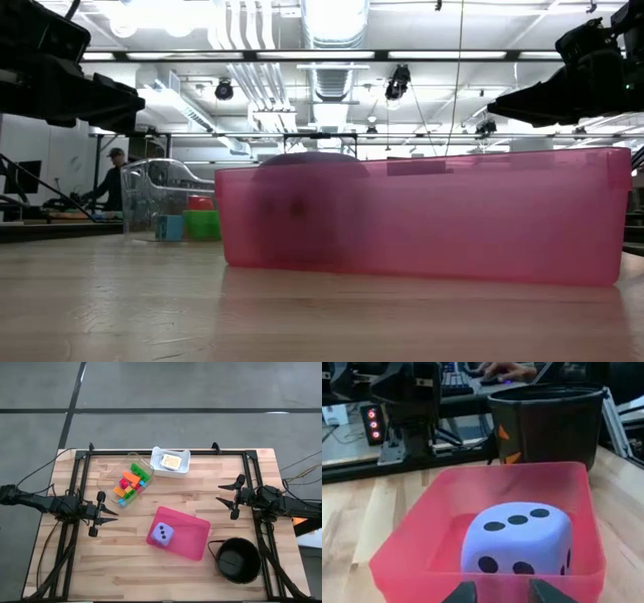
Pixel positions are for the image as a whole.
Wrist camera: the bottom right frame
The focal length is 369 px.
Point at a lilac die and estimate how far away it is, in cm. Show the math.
Pixel: (514, 538)
Edge pixels: (464, 535), (571, 539)
Span in pixels = sqrt((571 - 464)**2 + (539 - 535)**2) = 107 px
True span ~ 8.7 cm
Depth = focal length * true span / span in pixels = 369 * 8.7 / 107 = 30.0 cm
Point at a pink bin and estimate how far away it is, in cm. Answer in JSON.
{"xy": [406, 590], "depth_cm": 29.1}
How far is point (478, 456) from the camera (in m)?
0.727
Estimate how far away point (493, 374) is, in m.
1.230
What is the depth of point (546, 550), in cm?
28.0
